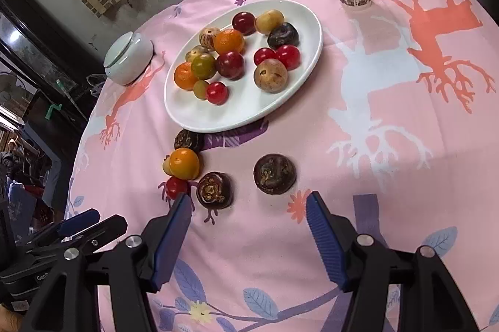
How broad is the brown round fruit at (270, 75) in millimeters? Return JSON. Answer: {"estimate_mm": 41}
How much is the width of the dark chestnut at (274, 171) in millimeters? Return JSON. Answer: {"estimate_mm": 45}
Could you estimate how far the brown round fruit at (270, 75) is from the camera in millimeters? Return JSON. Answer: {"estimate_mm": 255}
